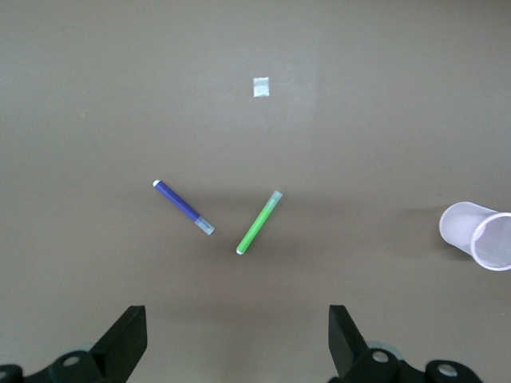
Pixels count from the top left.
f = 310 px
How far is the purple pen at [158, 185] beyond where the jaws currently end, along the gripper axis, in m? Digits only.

0.375

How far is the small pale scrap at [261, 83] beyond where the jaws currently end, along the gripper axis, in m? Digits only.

0.360

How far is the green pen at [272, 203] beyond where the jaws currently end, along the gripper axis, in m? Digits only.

0.374

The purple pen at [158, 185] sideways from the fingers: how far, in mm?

162 left

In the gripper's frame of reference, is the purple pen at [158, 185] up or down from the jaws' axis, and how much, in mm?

46 up

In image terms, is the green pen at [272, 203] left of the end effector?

nope

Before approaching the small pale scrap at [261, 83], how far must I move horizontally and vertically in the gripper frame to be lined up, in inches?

0.6 right, then 8.4 up

